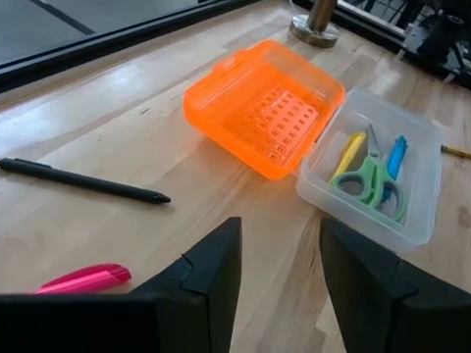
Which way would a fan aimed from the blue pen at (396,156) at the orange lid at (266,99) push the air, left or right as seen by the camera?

left

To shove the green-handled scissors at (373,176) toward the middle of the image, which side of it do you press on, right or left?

right

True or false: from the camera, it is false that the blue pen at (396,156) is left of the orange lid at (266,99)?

true

